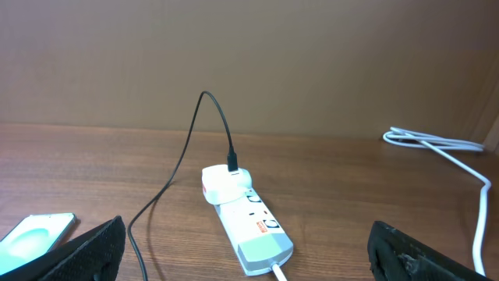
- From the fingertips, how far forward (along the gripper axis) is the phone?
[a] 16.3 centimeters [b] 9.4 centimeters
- [a]
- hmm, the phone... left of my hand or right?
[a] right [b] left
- [b]
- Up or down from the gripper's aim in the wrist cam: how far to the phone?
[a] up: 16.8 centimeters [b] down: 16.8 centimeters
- [b]
